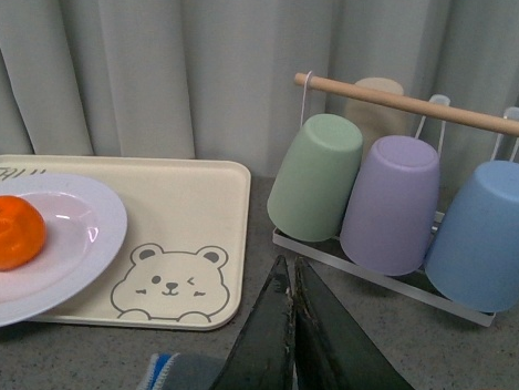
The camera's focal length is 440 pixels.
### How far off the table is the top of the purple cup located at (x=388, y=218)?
163 mm

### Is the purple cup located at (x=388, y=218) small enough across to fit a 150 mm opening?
yep

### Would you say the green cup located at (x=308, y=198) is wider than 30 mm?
yep

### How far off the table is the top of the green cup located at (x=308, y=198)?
164 mm

